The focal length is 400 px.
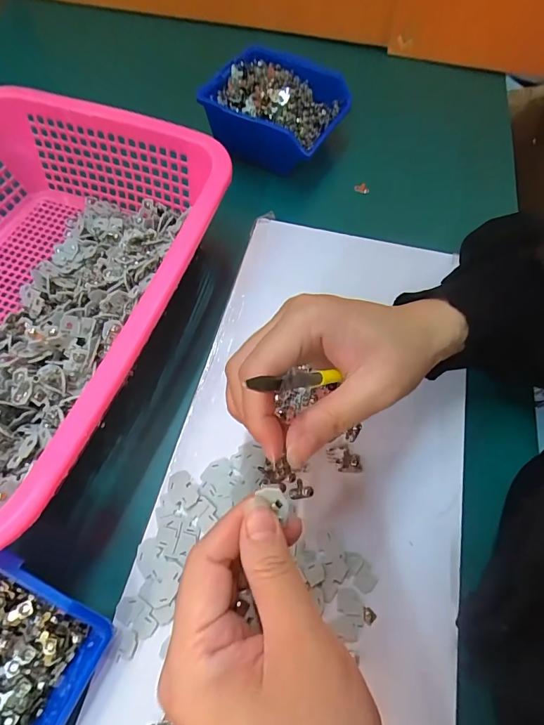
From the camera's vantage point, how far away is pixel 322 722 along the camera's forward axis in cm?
13.0

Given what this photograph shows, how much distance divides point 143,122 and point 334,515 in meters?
0.350

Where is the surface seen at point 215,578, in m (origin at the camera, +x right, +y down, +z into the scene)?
(-0.023, 0.086, 0.161)

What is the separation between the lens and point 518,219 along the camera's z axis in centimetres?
29.9

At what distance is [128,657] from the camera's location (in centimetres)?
23.6

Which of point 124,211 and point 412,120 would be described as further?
point 412,120

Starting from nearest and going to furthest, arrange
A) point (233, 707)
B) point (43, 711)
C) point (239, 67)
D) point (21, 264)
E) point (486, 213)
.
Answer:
point (233, 707)
point (43, 711)
point (21, 264)
point (239, 67)
point (486, 213)

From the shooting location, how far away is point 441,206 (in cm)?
90.7

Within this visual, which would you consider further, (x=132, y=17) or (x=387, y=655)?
(x=132, y=17)

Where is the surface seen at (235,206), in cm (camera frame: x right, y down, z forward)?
(-4.6, -19.6, 50.8)

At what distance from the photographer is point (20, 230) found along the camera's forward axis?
0.402 m

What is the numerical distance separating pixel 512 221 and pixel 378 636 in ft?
0.981

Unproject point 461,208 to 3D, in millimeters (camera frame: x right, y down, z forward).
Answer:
(430, -349, 916)

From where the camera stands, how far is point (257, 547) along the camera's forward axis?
0.166 meters

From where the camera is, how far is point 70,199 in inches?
16.48

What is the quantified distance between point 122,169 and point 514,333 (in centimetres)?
36.8

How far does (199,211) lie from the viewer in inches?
13.50

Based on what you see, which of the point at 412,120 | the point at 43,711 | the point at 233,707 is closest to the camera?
the point at 233,707

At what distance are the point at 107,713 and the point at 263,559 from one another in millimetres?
160

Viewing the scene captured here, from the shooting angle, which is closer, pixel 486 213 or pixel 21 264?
pixel 21 264

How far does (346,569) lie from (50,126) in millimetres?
445

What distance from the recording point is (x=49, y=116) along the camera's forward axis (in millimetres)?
364

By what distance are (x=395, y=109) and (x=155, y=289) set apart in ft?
1.739
